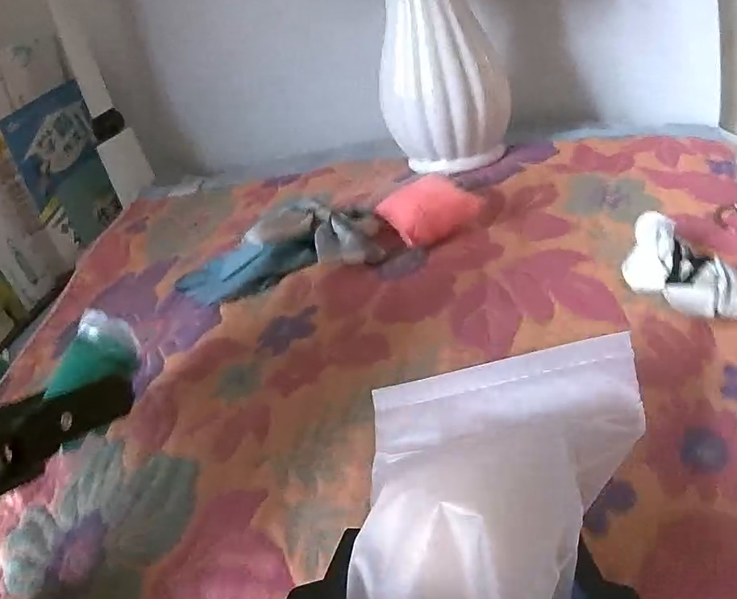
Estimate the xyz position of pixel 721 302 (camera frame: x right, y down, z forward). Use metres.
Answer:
(0.130, -0.006, 0.153)

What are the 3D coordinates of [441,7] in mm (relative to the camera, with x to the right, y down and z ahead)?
(38, -199, 291)

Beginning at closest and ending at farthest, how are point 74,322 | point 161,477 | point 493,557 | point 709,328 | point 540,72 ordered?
1. point 493,557
2. point 709,328
3. point 161,477
4. point 74,322
5. point 540,72

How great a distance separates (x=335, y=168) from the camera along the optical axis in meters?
0.42

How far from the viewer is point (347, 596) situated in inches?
3.33

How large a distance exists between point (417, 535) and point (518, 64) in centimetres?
42.2

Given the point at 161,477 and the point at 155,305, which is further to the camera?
the point at 155,305

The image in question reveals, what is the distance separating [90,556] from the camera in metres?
0.16

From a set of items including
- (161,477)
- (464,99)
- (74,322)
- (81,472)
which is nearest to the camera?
(161,477)

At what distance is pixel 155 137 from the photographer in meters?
0.55

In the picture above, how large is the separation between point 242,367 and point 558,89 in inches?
14.12

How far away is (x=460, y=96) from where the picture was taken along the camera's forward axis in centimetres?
30.9

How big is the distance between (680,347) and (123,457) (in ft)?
0.80

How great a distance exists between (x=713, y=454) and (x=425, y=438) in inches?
3.62

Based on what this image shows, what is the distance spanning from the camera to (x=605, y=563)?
0.350ft

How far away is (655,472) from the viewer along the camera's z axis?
0.12m

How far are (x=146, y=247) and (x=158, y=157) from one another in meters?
0.20

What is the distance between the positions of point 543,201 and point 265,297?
16.9cm

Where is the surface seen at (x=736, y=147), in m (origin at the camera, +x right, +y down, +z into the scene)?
(0.265, -0.135, 0.292)

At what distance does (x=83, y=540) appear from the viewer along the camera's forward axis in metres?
0.17

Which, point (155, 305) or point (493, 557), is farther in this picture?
point (155, 305)

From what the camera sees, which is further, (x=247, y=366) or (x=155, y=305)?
(x=155, y=305)

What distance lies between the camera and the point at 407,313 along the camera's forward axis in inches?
8.82
